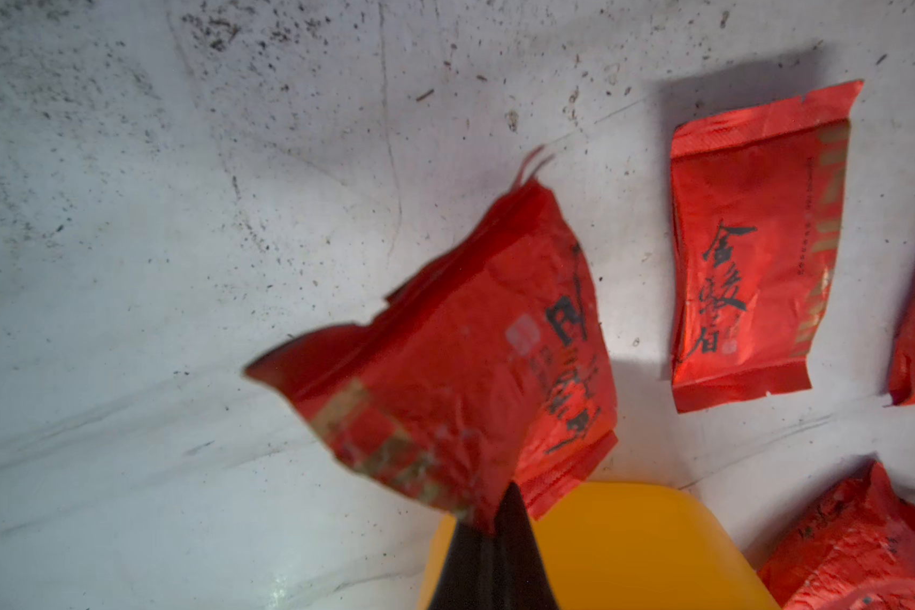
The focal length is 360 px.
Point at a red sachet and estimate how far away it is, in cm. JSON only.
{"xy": [758, 163], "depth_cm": 11.4}
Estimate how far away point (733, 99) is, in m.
0.12
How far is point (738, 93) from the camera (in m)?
0.12
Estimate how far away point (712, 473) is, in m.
0.18
